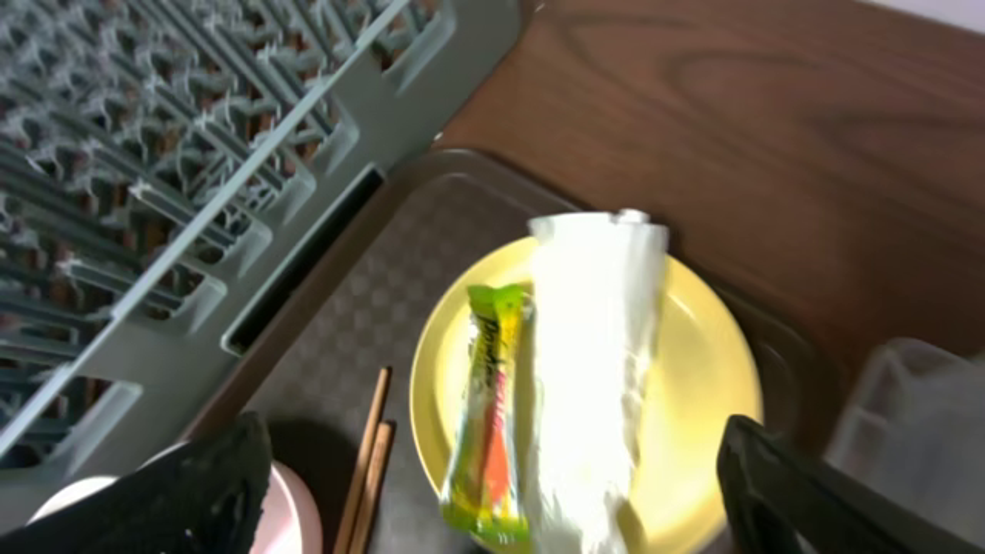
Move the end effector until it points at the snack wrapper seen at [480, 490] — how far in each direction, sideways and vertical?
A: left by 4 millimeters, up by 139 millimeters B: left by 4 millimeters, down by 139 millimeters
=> B: left by 4 millimeters, down by 139 millimeters
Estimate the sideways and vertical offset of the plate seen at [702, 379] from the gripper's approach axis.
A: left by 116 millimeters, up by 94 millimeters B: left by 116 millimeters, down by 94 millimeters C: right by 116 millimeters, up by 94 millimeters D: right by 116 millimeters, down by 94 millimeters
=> D: right by 116 millimeters, down by 94 millimeters
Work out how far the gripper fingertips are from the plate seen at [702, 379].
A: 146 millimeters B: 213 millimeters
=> B: 213 millimeters
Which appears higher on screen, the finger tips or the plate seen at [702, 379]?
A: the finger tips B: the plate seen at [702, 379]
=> B: the plate seen at [702, 379]
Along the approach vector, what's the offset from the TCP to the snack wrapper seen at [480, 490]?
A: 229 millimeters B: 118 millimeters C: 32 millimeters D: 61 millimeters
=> B: 118 millimeters
